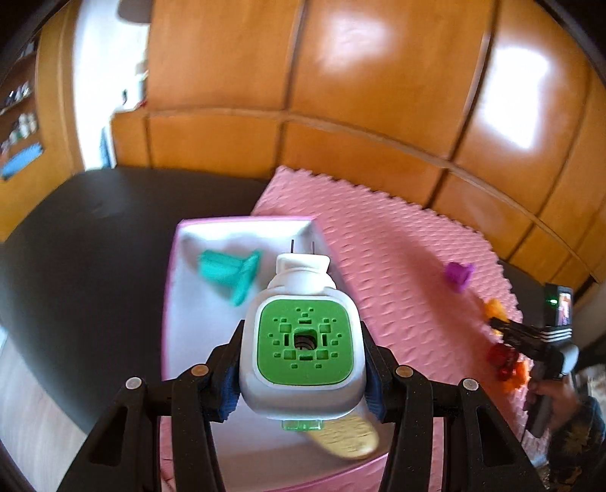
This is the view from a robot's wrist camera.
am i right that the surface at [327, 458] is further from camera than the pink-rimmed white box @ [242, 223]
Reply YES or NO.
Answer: NO.
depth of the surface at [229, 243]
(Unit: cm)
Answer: Looks like 29.8 centimetres.
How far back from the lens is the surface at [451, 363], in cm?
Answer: 23.7 centimetres, roughly.
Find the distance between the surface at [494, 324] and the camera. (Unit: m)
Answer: Roughly 0.276 metres from the viewpoint.
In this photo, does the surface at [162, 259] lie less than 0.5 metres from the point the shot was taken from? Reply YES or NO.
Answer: YES.
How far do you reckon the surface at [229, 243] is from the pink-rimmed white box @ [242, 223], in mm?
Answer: roughly 32 millimetres
